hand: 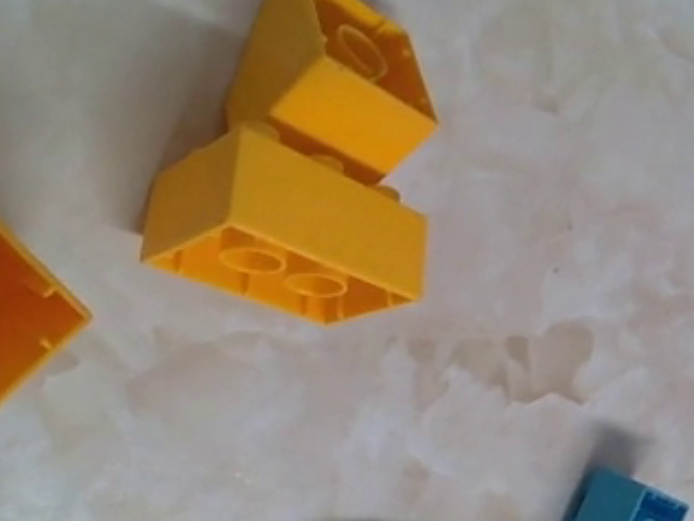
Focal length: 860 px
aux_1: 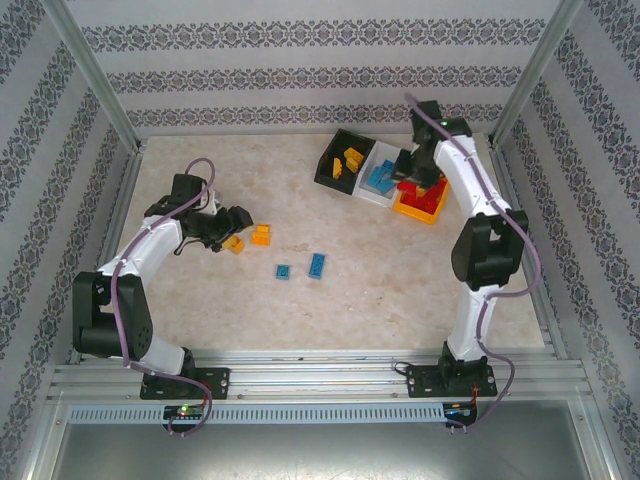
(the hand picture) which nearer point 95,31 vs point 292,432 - Point 95,31.
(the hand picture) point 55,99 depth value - 16.8 centimeters.
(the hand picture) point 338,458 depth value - 22.0 centimeters.
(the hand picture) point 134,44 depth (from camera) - 17.4 centimeters.
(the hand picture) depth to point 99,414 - 18.2 centimeters.
